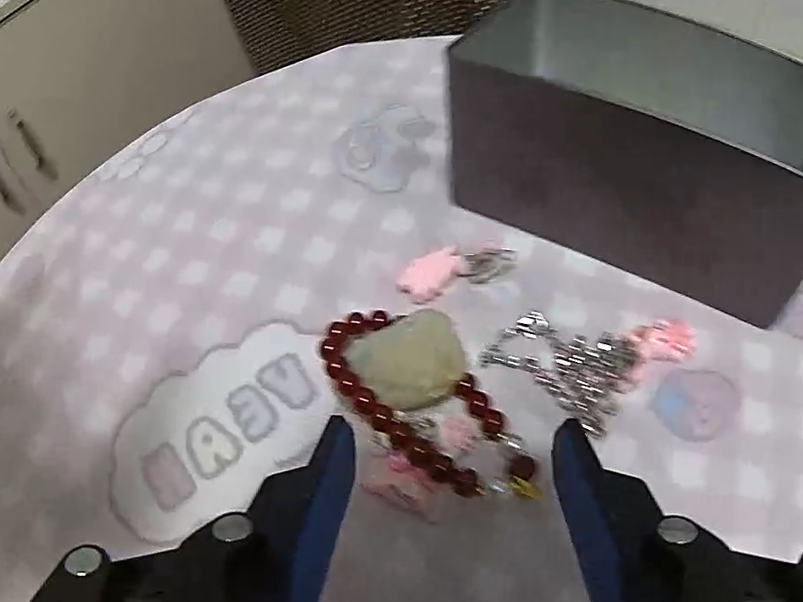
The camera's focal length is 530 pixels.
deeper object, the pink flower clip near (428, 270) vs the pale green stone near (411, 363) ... the pink flower clip
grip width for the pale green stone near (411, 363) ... 3 cm
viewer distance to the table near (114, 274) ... 20 cm
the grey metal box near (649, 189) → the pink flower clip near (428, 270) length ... 8 cm
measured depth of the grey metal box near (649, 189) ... 16 cm
